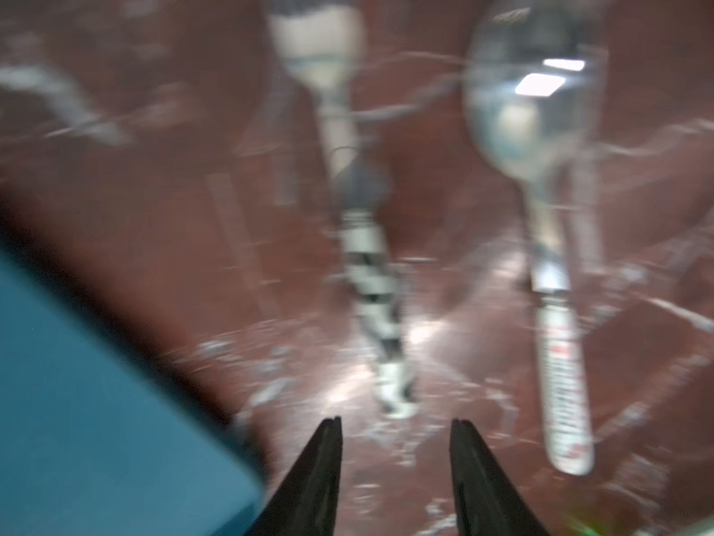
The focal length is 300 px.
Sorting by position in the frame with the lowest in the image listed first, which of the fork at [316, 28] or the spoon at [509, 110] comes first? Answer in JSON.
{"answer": "the spoon"}
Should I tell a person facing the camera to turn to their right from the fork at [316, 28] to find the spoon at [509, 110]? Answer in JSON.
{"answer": "no"}
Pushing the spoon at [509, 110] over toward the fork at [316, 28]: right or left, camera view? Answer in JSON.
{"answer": "left"}
